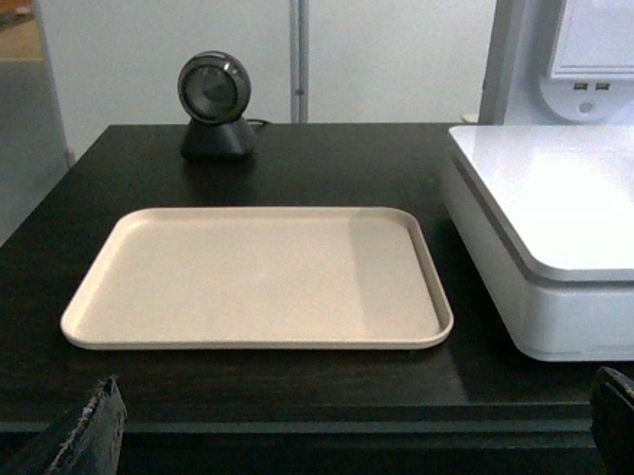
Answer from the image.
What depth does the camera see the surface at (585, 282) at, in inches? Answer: 14.8 in
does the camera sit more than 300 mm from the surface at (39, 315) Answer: yep
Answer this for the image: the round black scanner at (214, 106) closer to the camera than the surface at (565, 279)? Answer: nope
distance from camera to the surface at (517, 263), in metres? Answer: 0.403 m
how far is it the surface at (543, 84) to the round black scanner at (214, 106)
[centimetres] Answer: 38.7 cm
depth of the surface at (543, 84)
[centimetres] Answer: 65.1 cm
